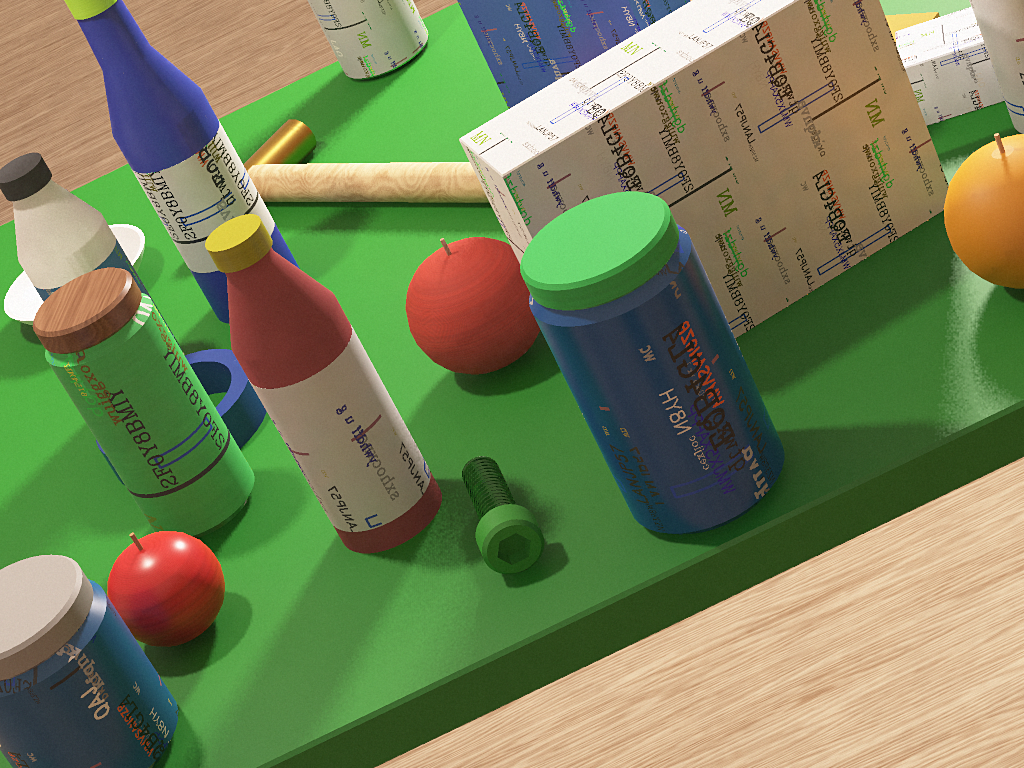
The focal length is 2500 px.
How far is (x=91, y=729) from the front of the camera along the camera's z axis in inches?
46.37

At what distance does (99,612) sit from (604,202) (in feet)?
1.01

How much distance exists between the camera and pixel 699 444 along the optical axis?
114.8 centimetres

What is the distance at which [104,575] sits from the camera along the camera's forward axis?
4.499 feet

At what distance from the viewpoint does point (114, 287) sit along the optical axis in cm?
130.4

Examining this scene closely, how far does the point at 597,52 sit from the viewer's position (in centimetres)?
136.6

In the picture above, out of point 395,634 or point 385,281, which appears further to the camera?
point 385,281

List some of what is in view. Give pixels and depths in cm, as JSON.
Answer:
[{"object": "bottle", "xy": [322, 393], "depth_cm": 122.7}, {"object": "box", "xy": [732, 143], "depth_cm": 125.7}]

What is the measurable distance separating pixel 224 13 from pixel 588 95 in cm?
342.0

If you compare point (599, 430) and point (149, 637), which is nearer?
point (599, 430)

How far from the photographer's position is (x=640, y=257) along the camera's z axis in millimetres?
1103

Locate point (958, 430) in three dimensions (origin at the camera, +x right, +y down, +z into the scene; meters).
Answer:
(0.208, 0.022, 1.164)

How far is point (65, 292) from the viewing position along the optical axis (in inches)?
52.10

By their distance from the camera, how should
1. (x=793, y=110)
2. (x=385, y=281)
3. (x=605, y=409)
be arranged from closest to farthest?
(x=605, y=409), (x=793, y=110), (x=385, y=281)

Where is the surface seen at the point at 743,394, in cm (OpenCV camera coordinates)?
(10.7, 0.5, 115.8)

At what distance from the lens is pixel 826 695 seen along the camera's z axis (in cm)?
243.7

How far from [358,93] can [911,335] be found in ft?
2.04

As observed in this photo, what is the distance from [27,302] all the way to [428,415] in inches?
16.30
